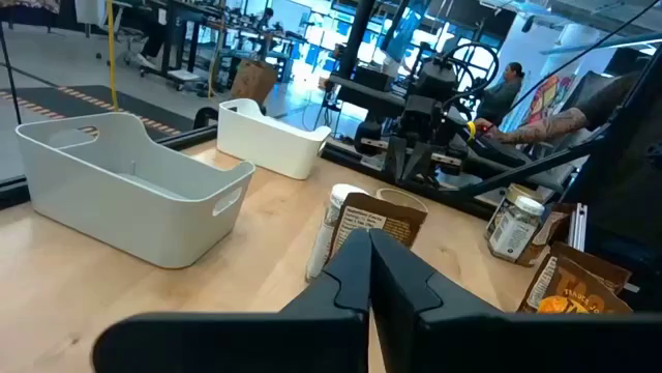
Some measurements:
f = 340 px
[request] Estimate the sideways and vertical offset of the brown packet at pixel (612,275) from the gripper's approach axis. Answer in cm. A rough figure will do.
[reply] 28 cm to the right; 15 cm down.
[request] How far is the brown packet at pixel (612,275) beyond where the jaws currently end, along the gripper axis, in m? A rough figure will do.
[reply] About 0.20 m.
